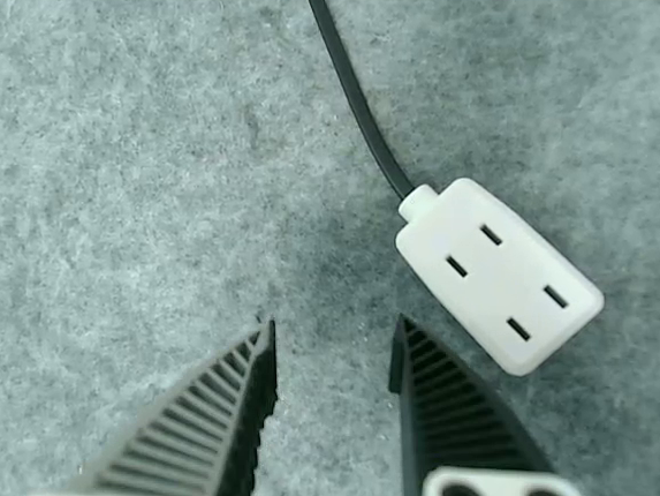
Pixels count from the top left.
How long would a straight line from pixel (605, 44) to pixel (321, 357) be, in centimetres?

12.4cm

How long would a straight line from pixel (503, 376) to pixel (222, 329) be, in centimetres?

8.8cm

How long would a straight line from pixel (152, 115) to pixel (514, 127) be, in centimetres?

12.1cm

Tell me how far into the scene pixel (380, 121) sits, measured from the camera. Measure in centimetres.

16.4cm

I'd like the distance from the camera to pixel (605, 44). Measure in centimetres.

15.0cm

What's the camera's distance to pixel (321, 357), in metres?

0.161m

